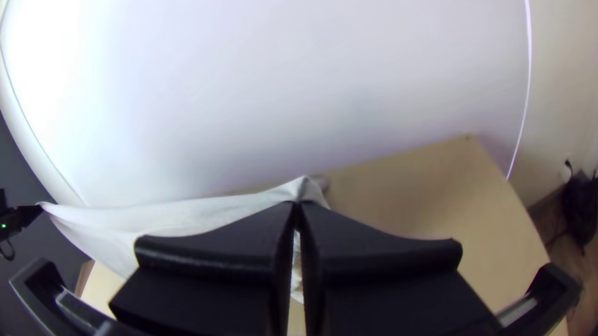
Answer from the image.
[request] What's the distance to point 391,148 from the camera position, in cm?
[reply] 50.6 centimetres
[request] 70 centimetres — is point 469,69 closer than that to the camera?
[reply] yes
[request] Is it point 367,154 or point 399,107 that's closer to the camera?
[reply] point 399,107
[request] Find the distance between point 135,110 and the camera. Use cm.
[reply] 46.1 centimetres
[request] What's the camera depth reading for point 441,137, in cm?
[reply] 48.0 centimetres
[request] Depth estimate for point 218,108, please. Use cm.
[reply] 46.3 centimetres
